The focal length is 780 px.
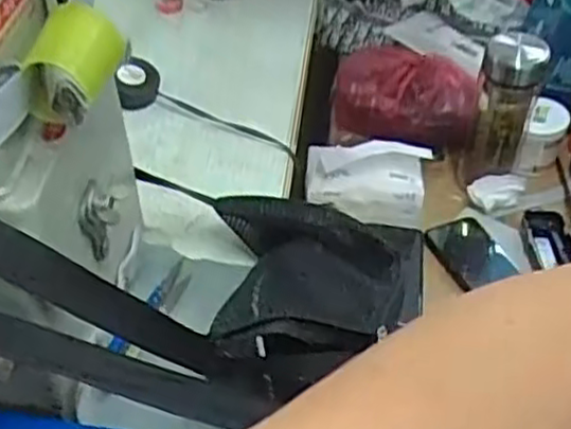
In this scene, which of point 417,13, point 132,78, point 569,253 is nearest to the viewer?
point 132,78

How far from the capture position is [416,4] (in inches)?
54.43

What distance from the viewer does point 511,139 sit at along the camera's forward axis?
1070 mm

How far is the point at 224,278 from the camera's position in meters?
0.594

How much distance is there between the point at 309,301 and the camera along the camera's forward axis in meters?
0.550

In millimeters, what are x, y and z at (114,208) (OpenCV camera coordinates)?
(-102, -3, 468)

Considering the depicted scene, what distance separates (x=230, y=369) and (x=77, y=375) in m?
0.105

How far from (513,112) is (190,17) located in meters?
0.435

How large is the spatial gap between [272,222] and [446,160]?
600mm

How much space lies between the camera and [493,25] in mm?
1337

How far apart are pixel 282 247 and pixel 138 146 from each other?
0.219 metres

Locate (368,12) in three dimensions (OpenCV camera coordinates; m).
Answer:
(0.135, -0.328, 1.290)

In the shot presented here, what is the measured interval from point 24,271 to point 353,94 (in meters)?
0.775

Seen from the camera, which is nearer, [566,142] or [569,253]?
[569,253]

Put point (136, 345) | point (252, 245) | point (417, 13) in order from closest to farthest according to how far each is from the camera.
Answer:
1. point (136, 345)
2. point (252, 245)
3. point (417, 13)

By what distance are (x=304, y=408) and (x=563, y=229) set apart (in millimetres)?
865

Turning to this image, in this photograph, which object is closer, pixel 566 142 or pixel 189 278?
pixel 189 278

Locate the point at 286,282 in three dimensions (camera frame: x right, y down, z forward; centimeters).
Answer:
(0.1, 4.8, 54.9)

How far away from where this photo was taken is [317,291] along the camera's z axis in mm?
548

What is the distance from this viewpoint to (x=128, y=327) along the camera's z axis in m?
0.428

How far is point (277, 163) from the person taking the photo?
0.686 meters

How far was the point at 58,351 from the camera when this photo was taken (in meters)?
0.382
